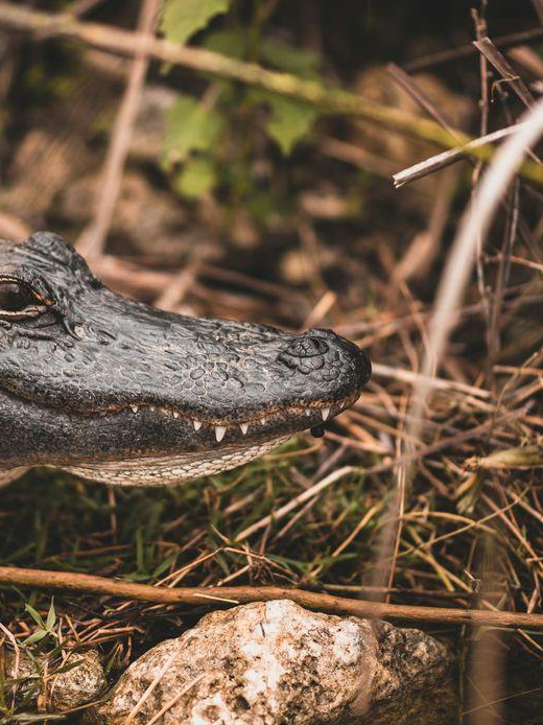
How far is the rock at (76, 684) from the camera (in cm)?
221.3
